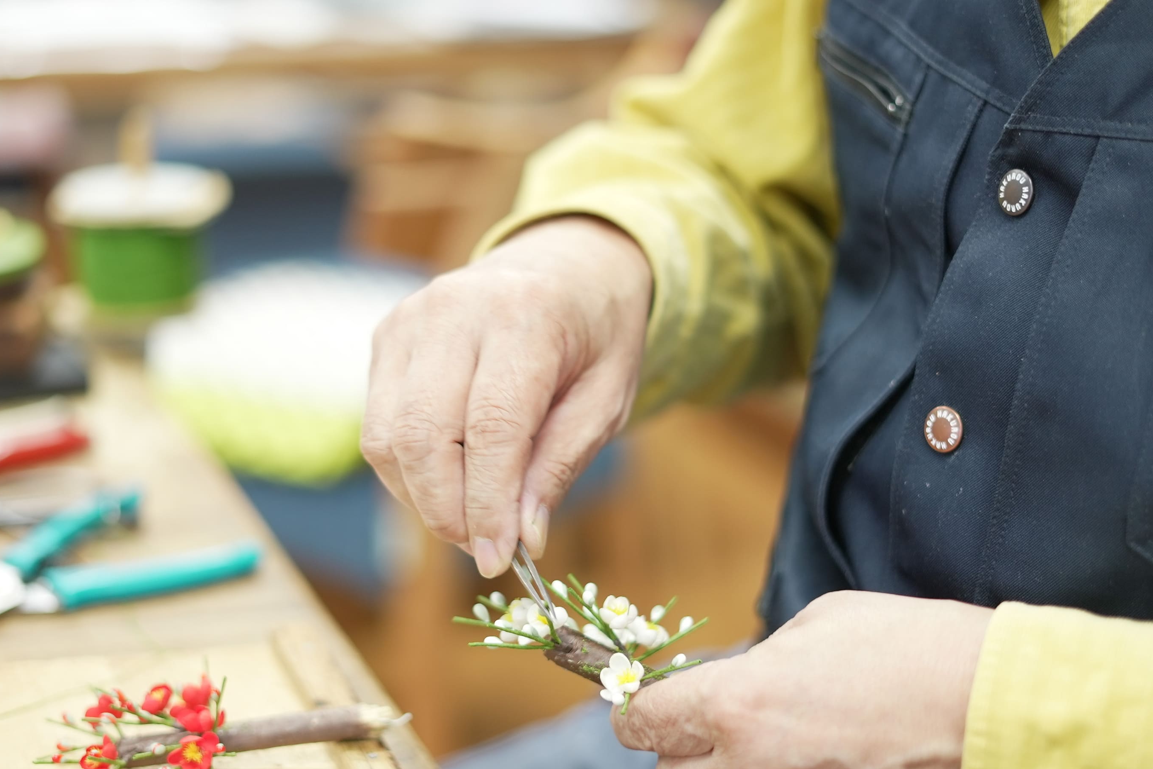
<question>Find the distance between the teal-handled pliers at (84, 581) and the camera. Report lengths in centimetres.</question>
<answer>Approximately 78.8 cm.</answer>
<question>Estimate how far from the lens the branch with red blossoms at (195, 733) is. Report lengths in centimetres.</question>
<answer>Close to 67.2 cm.</answer>
